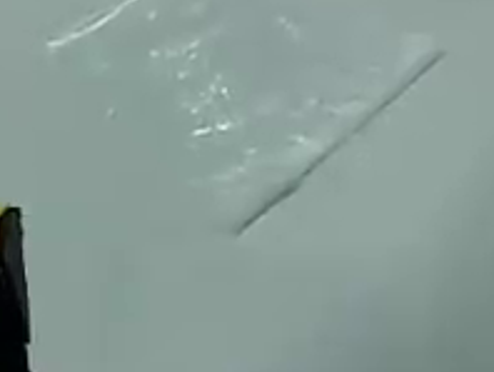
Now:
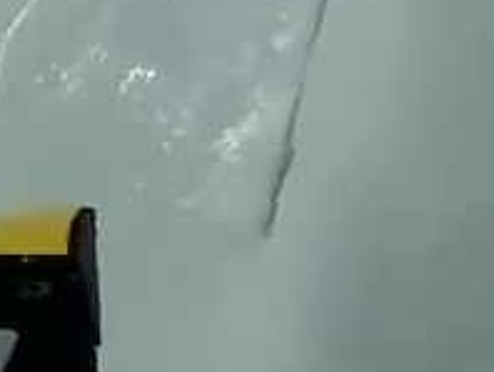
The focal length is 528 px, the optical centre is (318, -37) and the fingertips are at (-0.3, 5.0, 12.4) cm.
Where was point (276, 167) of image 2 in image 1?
[277, 192]
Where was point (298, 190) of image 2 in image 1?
[287, 218]
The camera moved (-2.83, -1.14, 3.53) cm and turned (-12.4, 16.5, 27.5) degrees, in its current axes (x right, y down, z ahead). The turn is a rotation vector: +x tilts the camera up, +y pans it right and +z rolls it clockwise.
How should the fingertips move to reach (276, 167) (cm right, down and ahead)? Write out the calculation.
Match in image 1: (277, 192)
Lens distortion: too large to triangulate
Depth ≈ 20.4 cm
Right of the camera ≈ -1.7 cm
Down from the camera ≈ 8.4 cm
From the fingertips = (right, down, depth) − fingertips = (-1.7, 8.4, 20.4) − (-0.3, 5.0, 12.4) = (-1.4, 3.4, 8.0) cm
Between the fingers? no
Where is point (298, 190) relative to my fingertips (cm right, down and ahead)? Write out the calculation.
Match in image 1: (287, 218)
Lens distortion: too large to triangulate
Depth ≈ 19.4 cm
Right of the camera ≈ -0.8 cm
Down from the camera ≈ 8.9 cm
From the fingertips = (right, down, depth) − fingertips = (-0.8, 8.9, 19.4) − (-0.3, 5.0, 12.4) = (-0.5, 3.9, 7.0) cm
Between the fingers? no
